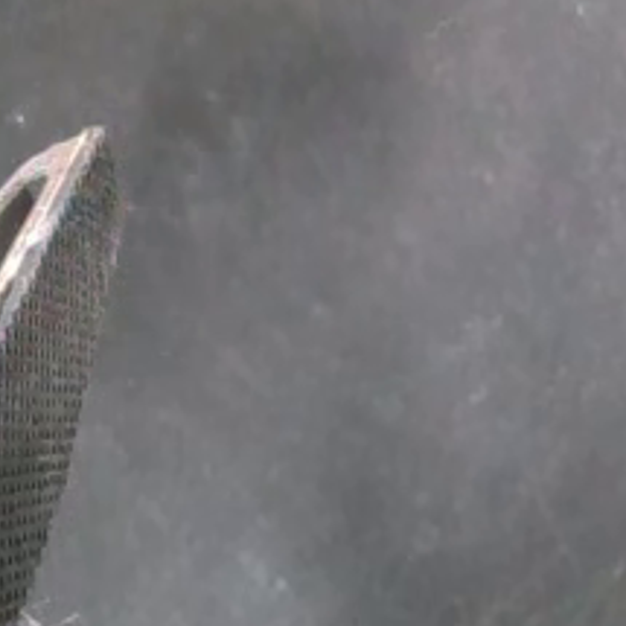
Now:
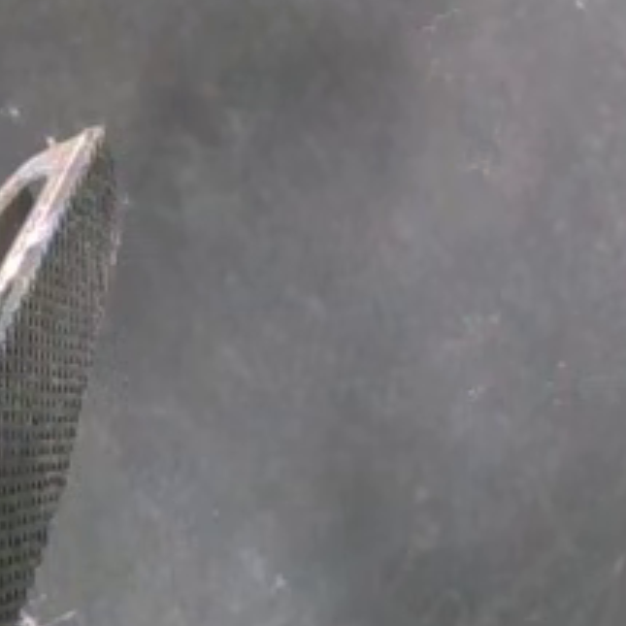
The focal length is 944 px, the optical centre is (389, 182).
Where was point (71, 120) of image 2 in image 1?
[75, 126]
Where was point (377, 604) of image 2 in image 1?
[378, 607]
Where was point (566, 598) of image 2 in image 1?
[566, 602]
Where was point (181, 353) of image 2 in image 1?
[185, 358]
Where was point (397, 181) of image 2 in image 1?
[399, 188]
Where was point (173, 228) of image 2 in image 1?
[177, 234]
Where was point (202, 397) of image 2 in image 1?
[205, 401]
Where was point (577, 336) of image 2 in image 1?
[578, 341]
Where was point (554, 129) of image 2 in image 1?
[555, 136]
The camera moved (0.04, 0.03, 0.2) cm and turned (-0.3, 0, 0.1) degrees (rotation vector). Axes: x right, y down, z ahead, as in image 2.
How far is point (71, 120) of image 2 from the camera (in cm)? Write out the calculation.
In image 1: (75, 126)
Lens distortion: small
With the camera's turn undone = (75, 126) rotated by (0.3, 0, -0.1) degrees = (75, 122)
Parallax in x = 75 - 71 = 4 px, too small to triangulate
Depth ≈ 23.5 cm
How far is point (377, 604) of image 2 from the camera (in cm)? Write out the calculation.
In image 1: (378, 607)
Lens distortion: small
With the camera's turn undone = (378, 607) rotated by (0.3, 0, -0.1) degrees = (379, 601)
Parallax in y = 601 - 604 = -3 px, too small to triangulate
Depth ≈ 23.6 cm
